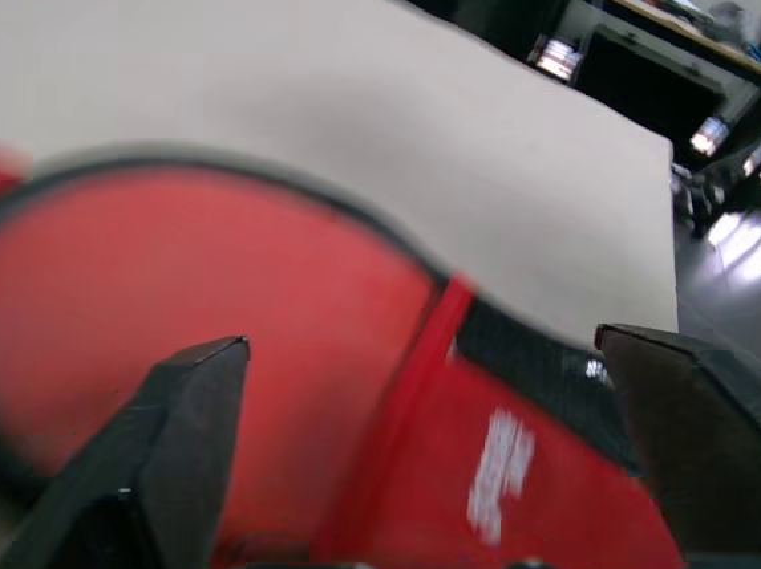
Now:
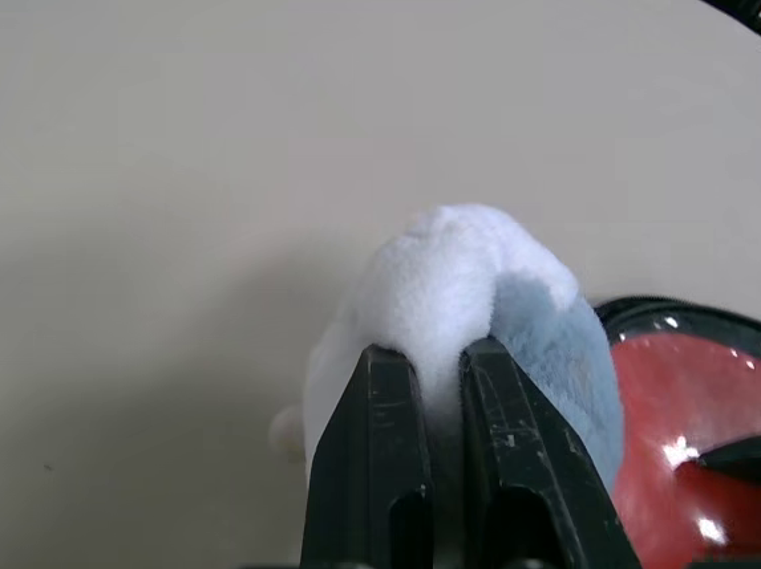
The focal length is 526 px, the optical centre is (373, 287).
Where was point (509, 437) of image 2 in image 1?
on the gripper
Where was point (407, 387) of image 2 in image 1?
on the gripper
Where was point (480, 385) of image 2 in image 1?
on the gripper
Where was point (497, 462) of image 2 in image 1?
on the gripper
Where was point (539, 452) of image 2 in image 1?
on the gripper
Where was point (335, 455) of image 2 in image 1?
on the gripper
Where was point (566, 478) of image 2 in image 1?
on the gripper
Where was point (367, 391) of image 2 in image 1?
on the gripper
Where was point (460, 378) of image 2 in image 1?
on the gripper
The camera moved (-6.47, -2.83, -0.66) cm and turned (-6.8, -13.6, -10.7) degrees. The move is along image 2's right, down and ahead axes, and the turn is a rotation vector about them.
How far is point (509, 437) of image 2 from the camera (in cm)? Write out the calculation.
Match in image 1: it moves with the camera, so can't triangulate
Estimated depth ~ 6.5 cm
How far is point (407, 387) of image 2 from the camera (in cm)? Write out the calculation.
Match in image 1: it moves with the camera, so can't triangulate
Estimated depth ~ 7.3 cm
